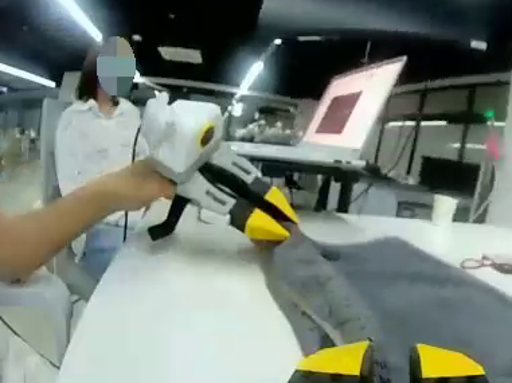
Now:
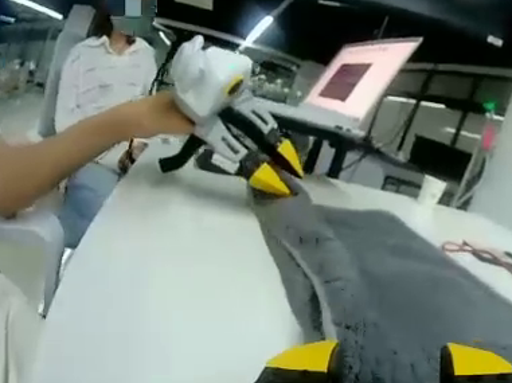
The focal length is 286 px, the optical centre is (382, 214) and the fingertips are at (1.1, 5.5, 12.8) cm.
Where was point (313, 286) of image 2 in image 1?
[324, 329]
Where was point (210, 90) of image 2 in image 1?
[181, 146]
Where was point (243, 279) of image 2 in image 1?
[248, 330]
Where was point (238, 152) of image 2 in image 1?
[226, 204]
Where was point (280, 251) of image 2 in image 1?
[286, 296]
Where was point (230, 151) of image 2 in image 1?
[218, 204]
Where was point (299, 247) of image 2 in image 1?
[304, 289]
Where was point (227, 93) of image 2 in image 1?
[200, 147]
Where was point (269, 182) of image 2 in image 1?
[266, 228]
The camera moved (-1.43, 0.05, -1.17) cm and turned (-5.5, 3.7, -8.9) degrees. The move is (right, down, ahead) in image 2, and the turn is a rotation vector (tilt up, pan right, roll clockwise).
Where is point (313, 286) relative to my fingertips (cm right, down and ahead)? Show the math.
In image 1: (324, 329)
Lens distortion: too large to triangulate
Depth: about 20.1 cm
Right of the camera: about -5.1 cm
Down from the camera: about 5.3 cm
From the fingertips = (right, down, depth) - fingertips = (-5.1, 5.3, 20.1) - (1.1, 5.5, 12.8) = (-6.2, -0.2, 7.3) cm
Between the fingers? no
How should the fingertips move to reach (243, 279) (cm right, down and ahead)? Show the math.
In image 1: (248, 330)
Lens distortion: too large to triangulate
Depth: about 18.9 cm
Right of the camera: about -10.3 cm
Down from the camera: about 4.8 cm
From the fingertips = (right, down, depth) - fingertips = (-10.3, 4.8, 18.9) - (1.1, 5.5, 12.8) = (-11.4, -0.7, 6.1) cm
Between the fingers? no
